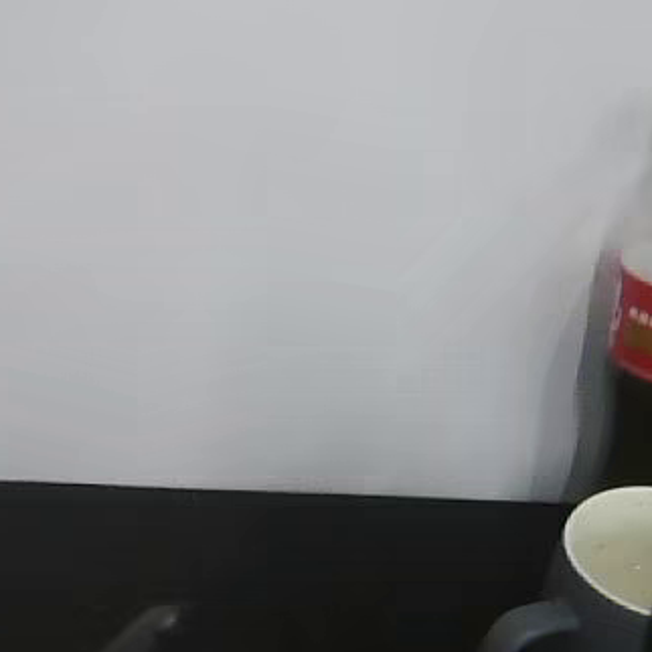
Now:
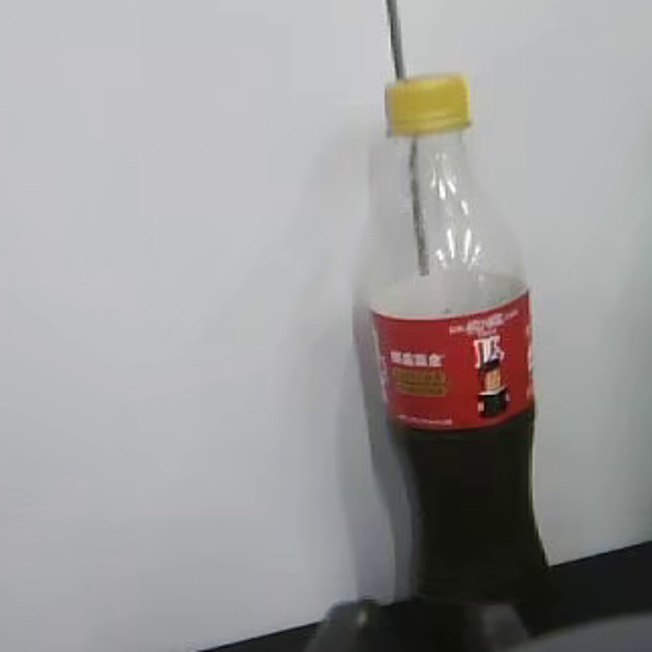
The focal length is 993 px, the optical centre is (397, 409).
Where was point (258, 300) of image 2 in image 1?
[522, 228]
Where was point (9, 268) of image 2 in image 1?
[327, 157]
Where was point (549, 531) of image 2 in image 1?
out of view
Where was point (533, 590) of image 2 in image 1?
out of view
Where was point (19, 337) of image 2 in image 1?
[319, 215]
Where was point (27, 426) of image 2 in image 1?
[306, 288]
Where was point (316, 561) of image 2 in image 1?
[506, 454]
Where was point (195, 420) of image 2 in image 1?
[440, 315]
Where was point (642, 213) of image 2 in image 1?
out of view
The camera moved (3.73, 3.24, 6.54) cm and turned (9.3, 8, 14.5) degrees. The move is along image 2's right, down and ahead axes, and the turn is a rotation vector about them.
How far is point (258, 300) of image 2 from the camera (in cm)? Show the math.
Match in image 1: (522, 228)
Lens distortion: small
Without the rotation = (522, 228) rotated by (-9.3, -8, -14.5) degrees = (355, 383)
Parallax in x = 355 - 258 = 97 px
Pixels from centre = 355 - 397 = -42 px
Depth = (focal length * move right - pixels from centre * move ahead) / parallax = (993 * 3.73 - (-42) * 6.54) / 97 = (3703.89 - (-274.68)) / 97 = 3978.57 / 97 = 41.0 cm
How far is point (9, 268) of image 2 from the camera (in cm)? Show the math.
Match in image 1: (327, 157)
Lens distortion: small
Without the rotation = (327, 157) rotated by (-9.3, -8, -14.5) degrees = (149, 361)
Parallax in x = 149 - 9 = 140 px
Pixels from centre = 149 - 397 = -248 px
Depth = (focal length * move right - pixels from centre * move ahead) / parallax = (993 * 3.73 - (-248) * 6.54) / 140 = (3703.89 - (-1621.92)) / 140 = 5325.81 / 140 = 38.0 cm
